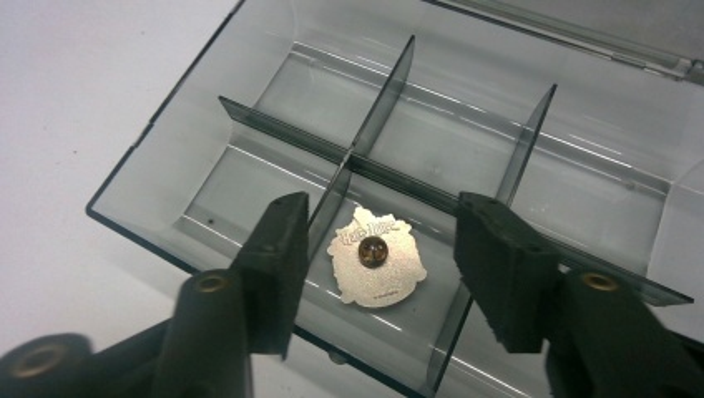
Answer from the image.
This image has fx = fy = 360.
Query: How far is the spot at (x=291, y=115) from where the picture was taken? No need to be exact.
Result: 17 centimeters
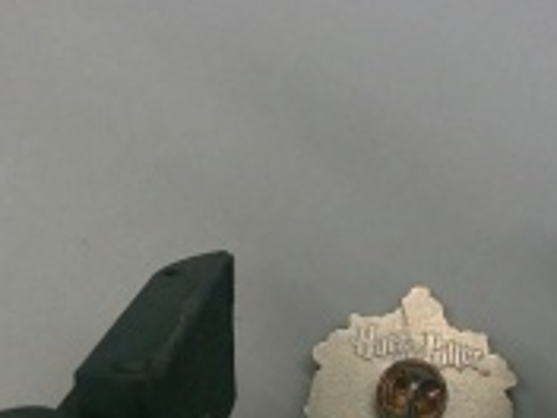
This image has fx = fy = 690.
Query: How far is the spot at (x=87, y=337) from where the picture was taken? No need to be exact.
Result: 12 centimeters
